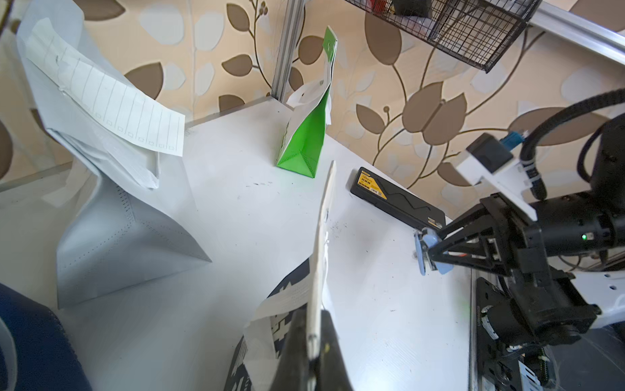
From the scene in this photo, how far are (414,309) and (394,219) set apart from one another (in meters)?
0.196

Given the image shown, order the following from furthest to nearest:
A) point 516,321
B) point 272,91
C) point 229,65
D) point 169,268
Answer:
point 272,91, point 229,65, point 516,321, point 169,268

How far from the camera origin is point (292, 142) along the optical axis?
497 mm

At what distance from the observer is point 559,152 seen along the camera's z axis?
50.7 centimetres

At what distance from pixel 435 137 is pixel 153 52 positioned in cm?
67.3

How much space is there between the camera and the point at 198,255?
0.329m

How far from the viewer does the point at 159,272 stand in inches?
12.24

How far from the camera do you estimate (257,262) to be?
36.6 cm

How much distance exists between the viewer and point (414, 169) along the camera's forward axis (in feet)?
2.270

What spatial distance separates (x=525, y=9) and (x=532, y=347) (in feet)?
1.825

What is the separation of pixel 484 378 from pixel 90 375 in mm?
531

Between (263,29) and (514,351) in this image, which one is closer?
(514,351)

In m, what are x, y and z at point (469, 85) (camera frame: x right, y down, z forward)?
(0.372, -0.244, 0.535)

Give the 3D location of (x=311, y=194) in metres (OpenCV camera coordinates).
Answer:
(-0.002, -0.001, 0.508)

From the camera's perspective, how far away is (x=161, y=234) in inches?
10.66

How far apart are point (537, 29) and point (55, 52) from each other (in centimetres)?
73.5

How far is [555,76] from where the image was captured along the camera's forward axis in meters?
0.457

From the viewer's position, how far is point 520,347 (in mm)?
384

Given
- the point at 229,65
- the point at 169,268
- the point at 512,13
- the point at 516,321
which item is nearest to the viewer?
the point at 169,268

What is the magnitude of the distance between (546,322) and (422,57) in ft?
1.786

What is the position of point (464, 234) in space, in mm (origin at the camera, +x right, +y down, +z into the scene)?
(192, 46, 285)

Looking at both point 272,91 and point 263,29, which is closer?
point 263,29
